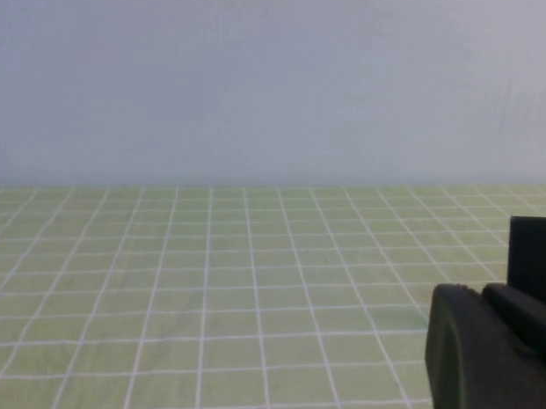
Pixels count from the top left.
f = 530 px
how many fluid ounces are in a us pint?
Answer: 16 fluid ounces
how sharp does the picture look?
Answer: a bit soft and low detail
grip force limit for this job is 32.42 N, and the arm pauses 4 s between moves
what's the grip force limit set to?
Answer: 32.42 N
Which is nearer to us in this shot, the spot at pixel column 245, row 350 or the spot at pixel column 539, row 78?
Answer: the spot at pixel column 245, row 350
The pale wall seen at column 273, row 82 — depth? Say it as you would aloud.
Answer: seven hundred thirty-four millimetres
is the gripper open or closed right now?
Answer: can't tell, there are only some dark shapes at the right edge and no clear pair of jaws.
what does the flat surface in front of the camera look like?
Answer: it's a dull greenish surface marked with a grid of pale lines.
